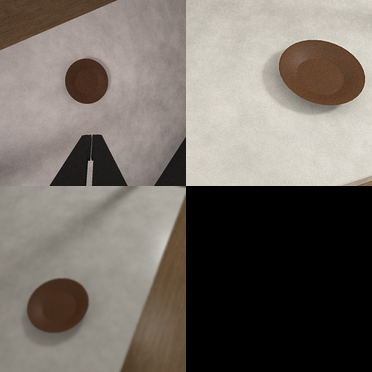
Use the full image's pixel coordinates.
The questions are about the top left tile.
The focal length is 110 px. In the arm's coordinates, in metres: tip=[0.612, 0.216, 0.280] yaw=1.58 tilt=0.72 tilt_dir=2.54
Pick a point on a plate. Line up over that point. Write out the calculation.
Plate: pixel (86, 81)
Going straight down, the gripper lands at: (59, 100)
Gap right in the picture ≈ 0.088 m
Gap up in the picture ≈ 0.058 m
Picture right, in the arm's axes = (cos(yaw), sin(yaw)) = (cos(1.58), sin(1.58)) = (-0.009, 1.000)
Picture up, in the arm's axes = (-sin(yaw), cos(yaw)) = (-1.000, -0.009)
Move = gap right * picture right + gap up * picture up = 0.088 * (-0.009, 1.000) + 0.058 * (-1.000, -0.009) = (-0.059, 0.087) m
New position = tip + move = (0.612, 0.216) + (-0.059, 0.087) = (0.553, 0.303) m
Distance to move = sqrt((-0.059)^2 + 0.087^2) = 0.105 m
Already lined up (within 0.02 m)? 0.105 >= 0.02, so no
